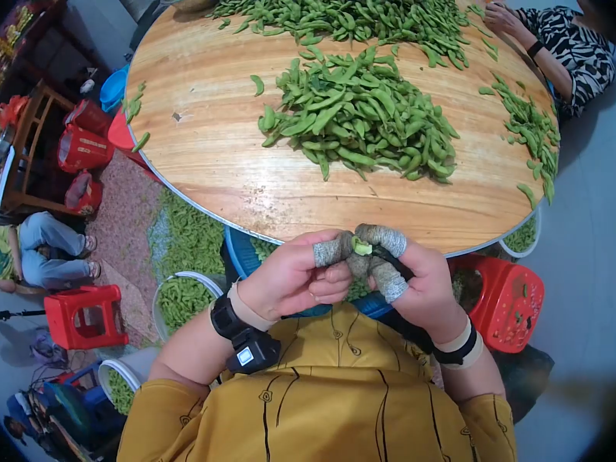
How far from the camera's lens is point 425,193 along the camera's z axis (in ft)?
0.948

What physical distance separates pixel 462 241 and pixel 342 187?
187mm

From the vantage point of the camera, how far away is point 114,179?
1160 mm

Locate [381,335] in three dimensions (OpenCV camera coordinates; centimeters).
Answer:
(11.8, 16.7, 33.9)

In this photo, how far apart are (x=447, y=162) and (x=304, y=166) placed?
20.8 centimetres

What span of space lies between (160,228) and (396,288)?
125.0 cm

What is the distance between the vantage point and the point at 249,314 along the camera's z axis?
0.776 feet

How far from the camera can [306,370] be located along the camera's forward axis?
0.254m

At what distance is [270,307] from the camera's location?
234 millimetres

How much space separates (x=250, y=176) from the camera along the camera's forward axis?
0.995 feet

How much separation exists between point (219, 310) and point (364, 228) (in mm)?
177

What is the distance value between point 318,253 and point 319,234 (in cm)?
3.0

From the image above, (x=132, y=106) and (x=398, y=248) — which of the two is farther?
(x=132, y=106)

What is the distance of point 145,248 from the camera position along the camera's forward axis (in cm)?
111.2

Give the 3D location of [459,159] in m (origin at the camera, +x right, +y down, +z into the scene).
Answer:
(0.228, -0.105, 0.291)

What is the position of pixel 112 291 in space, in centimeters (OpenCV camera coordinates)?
(-121.4, 39.2, 107.1)

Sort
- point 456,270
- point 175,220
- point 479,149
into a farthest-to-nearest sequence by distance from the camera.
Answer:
1. point 456,270
2. point 175,220
3. point 479,149

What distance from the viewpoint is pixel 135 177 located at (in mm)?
1158

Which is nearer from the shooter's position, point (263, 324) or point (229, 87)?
point (263, 324)

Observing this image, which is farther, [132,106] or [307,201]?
[132,106]

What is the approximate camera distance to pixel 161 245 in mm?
1093

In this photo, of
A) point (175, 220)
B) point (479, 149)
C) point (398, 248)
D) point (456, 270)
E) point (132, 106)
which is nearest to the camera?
point (398, 248)

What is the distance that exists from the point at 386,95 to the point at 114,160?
168.8cm
